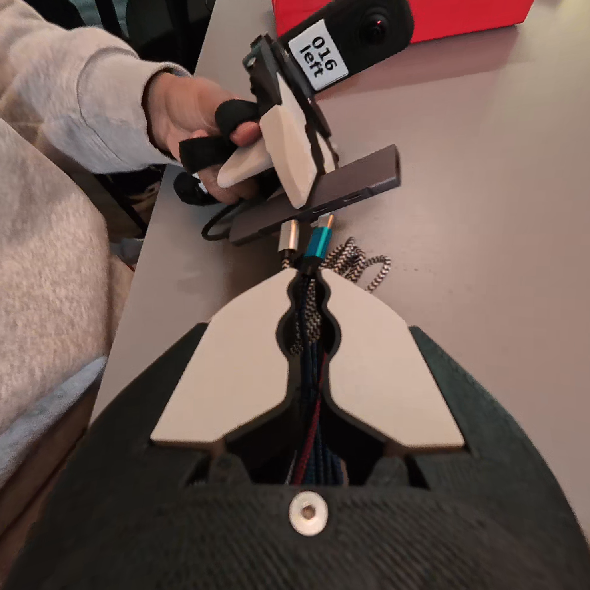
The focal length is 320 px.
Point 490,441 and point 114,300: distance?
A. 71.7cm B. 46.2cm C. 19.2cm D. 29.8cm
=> D
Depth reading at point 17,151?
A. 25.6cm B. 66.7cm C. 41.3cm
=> A
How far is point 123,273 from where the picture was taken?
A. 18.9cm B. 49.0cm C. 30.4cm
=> C
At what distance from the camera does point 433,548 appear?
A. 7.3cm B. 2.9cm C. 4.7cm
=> C
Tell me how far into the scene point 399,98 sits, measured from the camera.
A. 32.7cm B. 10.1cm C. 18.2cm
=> A
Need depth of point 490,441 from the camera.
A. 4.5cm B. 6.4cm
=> B
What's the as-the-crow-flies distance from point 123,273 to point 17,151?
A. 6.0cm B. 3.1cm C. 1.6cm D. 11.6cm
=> D
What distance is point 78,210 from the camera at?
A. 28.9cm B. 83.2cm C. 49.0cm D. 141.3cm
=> A
